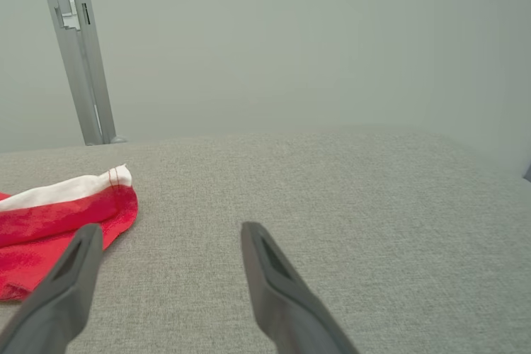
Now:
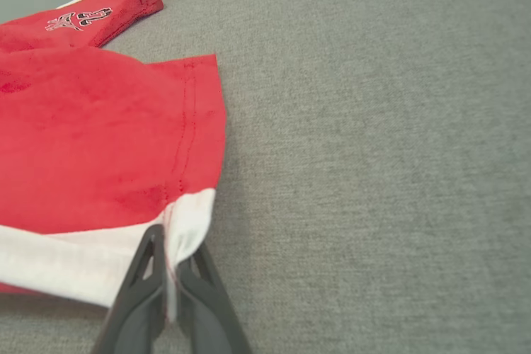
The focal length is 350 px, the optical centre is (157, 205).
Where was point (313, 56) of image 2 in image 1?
[226, 235]
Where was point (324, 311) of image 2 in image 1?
out of view
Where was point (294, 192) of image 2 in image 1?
[212, 343]
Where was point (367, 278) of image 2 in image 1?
out of view
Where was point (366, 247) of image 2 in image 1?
out of view
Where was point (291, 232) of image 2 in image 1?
out of view
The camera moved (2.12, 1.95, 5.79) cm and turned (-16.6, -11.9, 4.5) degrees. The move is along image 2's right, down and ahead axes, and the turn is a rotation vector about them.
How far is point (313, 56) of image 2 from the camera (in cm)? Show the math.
In image 1: (226, 235)
Lens distortion: small
With the camera's turn undone = (226, 235) rotated by (16.6, 11.9, -4.5) degrees = (307, 122)
Parallax in y = 122 - 56 = 66 px
Pixels from centre = 122 - 205 = -83 px
Depth = (focal length · move down - pixels from centre · move ahead) / parallax = (350 · 1.95 - (-83) · 5.79) / 66 = (682.5 - (-480.57)) / 66 = 1163.07 / 66 = 17.6 cm
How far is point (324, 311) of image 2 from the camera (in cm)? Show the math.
In image 1: out of view, so can't triangulate
Depth by eye ≈ 10.9 cm
